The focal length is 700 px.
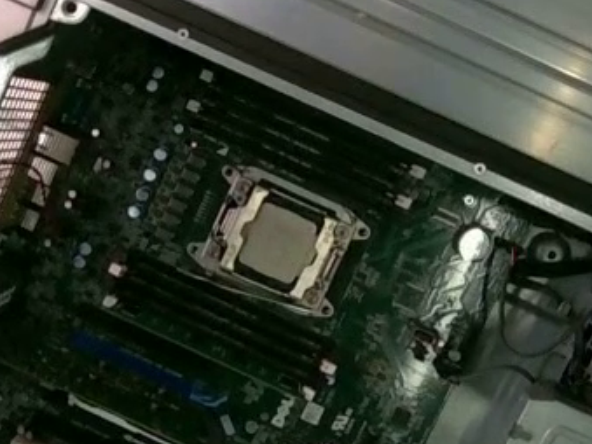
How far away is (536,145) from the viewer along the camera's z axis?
1.470 ft

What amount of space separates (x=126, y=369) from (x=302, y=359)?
11.1cm

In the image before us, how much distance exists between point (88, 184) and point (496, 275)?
265 millimetres

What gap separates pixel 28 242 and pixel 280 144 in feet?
0.561

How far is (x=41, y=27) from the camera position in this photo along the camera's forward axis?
0.284 m

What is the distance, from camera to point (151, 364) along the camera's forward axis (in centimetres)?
44.1

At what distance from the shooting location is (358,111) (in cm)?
29.0

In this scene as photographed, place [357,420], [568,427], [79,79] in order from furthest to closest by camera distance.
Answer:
[357,420] → [79,79] → [568,427]

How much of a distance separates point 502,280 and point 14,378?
1.047 ft

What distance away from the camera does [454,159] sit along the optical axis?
0.966 ft

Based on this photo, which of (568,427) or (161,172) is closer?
(568,427)

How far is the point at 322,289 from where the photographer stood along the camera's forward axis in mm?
448

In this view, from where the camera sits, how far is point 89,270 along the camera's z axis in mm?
438

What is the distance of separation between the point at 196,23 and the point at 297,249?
0.624ft

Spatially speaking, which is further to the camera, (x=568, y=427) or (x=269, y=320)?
(x=269, y=320)

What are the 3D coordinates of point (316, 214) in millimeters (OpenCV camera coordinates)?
(13, -5, 438)

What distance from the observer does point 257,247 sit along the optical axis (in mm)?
438

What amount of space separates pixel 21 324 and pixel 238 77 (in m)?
0.203

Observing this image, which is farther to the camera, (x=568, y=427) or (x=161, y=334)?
(x=161, y=334)

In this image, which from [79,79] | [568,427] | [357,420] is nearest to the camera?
[568,427]

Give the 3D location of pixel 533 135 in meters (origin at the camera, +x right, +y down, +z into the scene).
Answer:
(0.151, -0.056, 0.447)

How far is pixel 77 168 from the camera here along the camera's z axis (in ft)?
1.410

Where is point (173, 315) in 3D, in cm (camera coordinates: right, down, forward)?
(-7.8, 5.9, 44.0)
